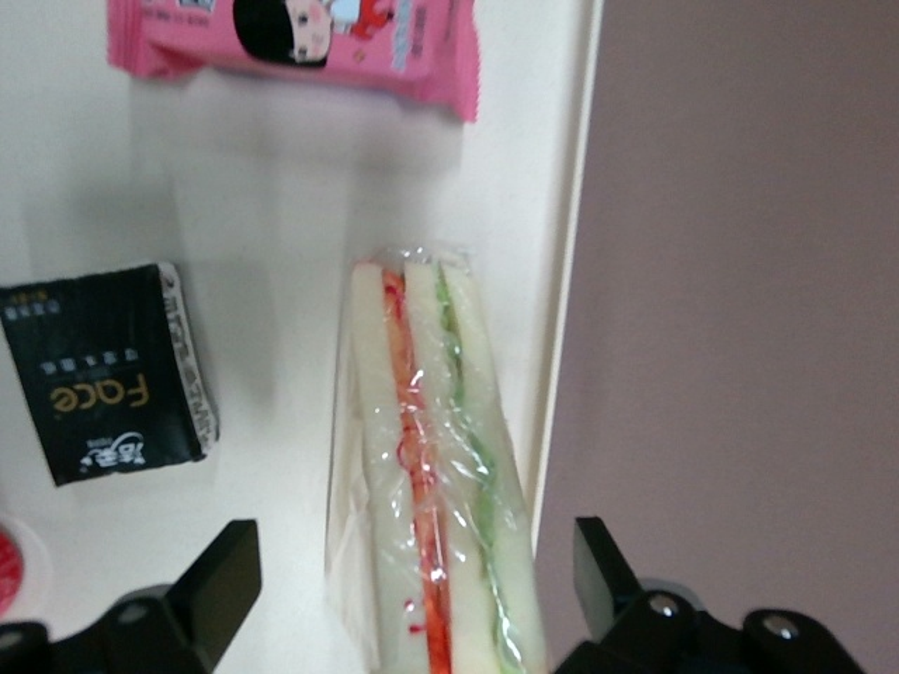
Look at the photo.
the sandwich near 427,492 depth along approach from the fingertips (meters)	0.006
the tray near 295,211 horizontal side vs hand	left
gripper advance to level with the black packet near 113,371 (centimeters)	3.2
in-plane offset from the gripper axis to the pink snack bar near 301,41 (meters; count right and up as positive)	[-0.038, 0.142]
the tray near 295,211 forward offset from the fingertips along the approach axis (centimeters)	6.6
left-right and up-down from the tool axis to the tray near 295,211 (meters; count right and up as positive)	[-0.052, 0.094]
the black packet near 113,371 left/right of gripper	left
